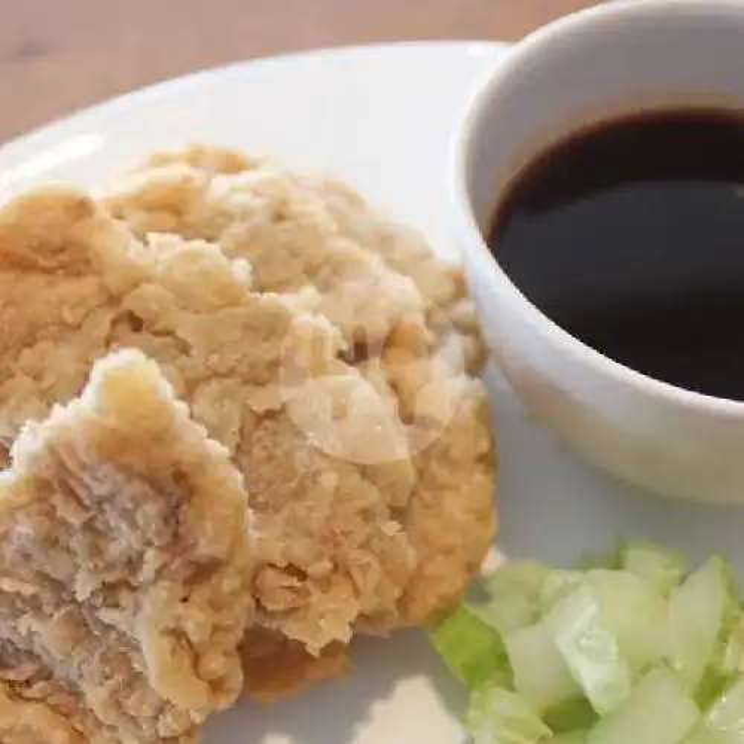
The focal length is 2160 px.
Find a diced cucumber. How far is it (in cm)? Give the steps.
Pixel: (698, 621)
Edges: (685, 685), (714, 558)
Size in the image = √((714 - 685)² + (685 - 558)²) = 130 px
Physical size ≈ 1.9 cm
Distance from the camera = focal length × physical size / size in the image = 2160 × 1.9 / 130 = 31.6 cm
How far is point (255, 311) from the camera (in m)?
0.32
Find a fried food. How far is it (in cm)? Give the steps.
Pixel: (372, 335)
Edges: (207, 148), (488, 540)
Size in the image = √((488 - 207)² + (540 - 148)²) = 482 px
Physical size ≈ 7.4 cm
Distance from the camera = focal length × physical size / size in the image = 2160 × 7.4 / 482 = 33.2 cm
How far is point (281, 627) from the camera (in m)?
0.31
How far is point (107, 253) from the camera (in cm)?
31.9
